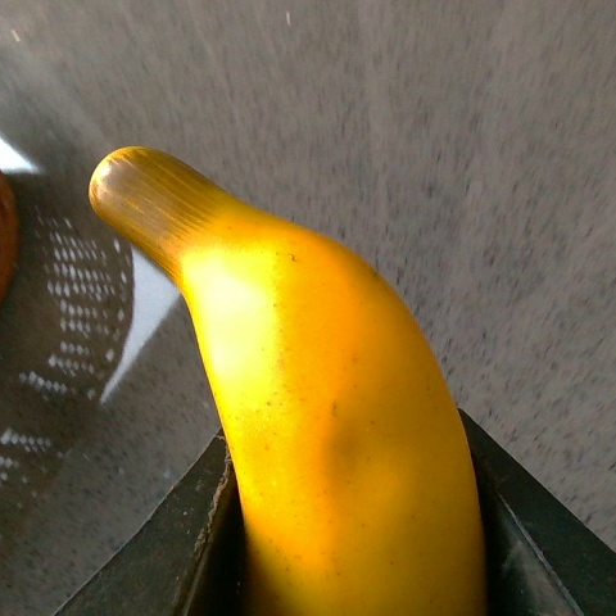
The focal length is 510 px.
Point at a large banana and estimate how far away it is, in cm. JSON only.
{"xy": [339, 416], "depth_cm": 6.8}
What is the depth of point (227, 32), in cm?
31.7
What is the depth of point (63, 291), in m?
0.276
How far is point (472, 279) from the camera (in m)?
0.232
